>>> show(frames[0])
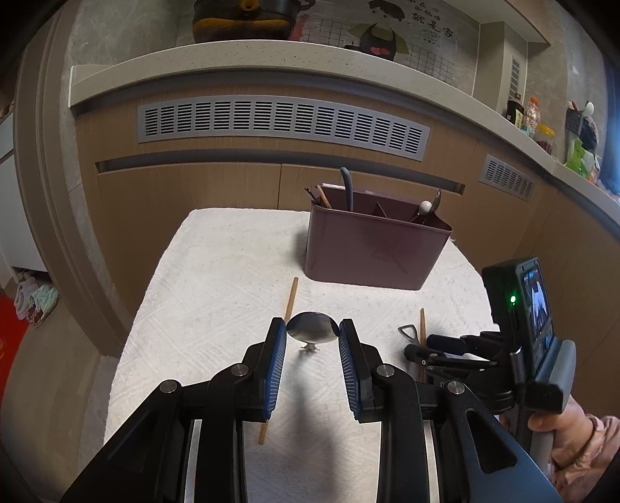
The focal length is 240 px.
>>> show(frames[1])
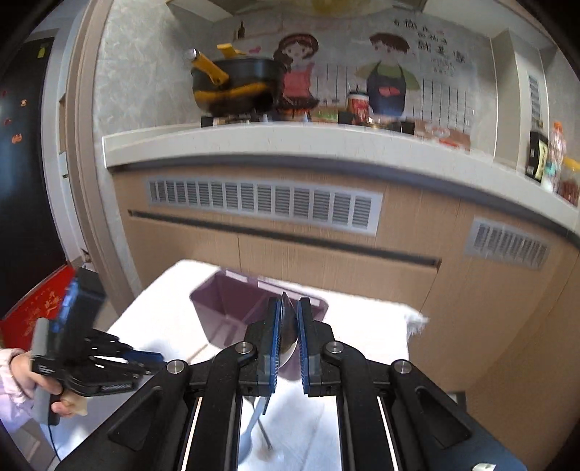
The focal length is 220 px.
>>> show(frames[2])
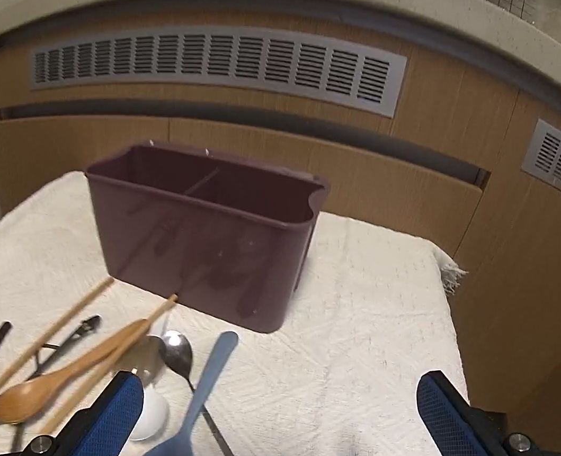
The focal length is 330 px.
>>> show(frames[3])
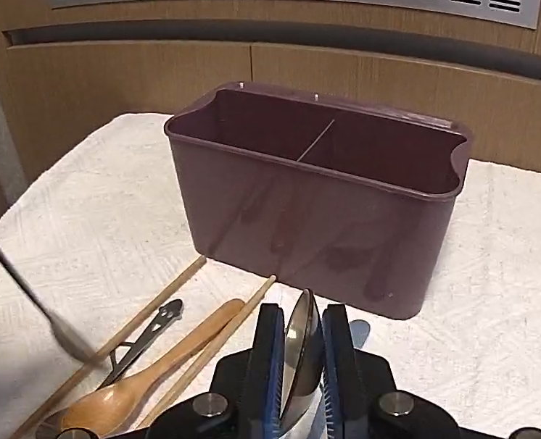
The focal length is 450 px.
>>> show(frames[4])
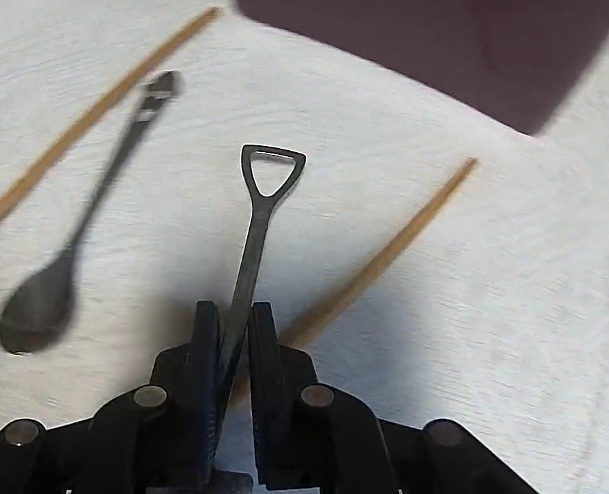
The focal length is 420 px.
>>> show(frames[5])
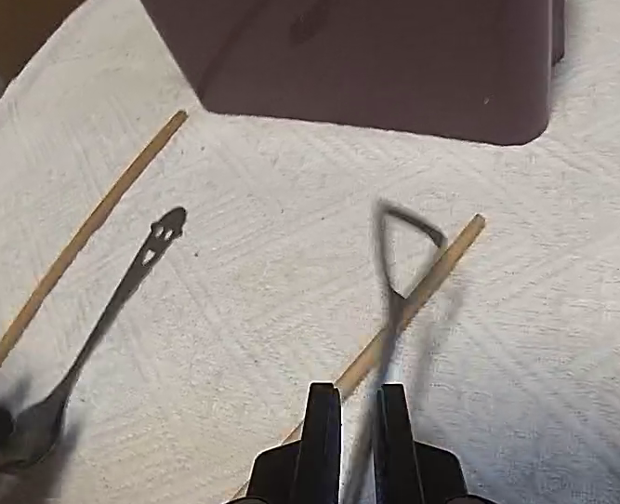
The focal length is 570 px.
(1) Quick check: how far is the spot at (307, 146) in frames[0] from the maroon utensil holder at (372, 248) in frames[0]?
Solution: I get 0.250 m.
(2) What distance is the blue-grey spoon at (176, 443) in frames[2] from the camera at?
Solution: Roughly 0.159 m.
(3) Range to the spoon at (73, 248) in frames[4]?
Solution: 0.138 m, roughly.
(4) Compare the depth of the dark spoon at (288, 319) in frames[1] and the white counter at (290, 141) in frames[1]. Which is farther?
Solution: The white counter, by depth.
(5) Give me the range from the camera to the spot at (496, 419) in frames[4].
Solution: The depth is 0.127 m.
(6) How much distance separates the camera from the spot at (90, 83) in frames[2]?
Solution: Around 0.408 m.
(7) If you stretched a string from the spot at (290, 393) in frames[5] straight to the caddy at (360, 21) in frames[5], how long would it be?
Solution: The distance is about 0.134 m.
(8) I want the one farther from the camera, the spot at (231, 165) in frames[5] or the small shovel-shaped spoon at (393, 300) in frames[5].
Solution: The spot at (231, 165) in frames[5], it's more distant.
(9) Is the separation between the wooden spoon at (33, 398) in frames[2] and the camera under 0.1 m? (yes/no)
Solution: no
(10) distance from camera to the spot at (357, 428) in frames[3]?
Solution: Depth: 0.072 m.
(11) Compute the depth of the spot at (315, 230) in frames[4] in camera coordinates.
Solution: It's 0.150 m away.
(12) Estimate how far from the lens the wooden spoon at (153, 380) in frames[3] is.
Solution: It's roughly 0.248 m from the lens.
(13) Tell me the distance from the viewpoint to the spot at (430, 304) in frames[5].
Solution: Estimated at 0.189 m.
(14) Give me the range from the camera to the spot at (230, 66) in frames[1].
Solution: It's 0.446 m away.
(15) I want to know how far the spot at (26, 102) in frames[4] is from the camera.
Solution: About 0.164 m from the camera.
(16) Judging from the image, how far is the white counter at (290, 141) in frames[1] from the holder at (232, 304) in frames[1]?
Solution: Straight line: 0.294 m.
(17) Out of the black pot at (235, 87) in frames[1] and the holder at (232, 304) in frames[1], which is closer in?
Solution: It's the holder.
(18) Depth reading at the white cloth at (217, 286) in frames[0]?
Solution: 0.280 m, roughly.
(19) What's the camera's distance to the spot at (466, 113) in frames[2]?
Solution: 0.343 m from the camera.
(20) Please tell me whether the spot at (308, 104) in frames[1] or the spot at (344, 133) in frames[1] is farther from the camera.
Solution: Probably the spot at (308, 104) in frames[1].
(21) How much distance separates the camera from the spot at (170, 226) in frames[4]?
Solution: The spot at (170, 226) in frames[4] sits about 0.145 m away.
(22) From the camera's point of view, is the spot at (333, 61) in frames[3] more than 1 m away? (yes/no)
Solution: no
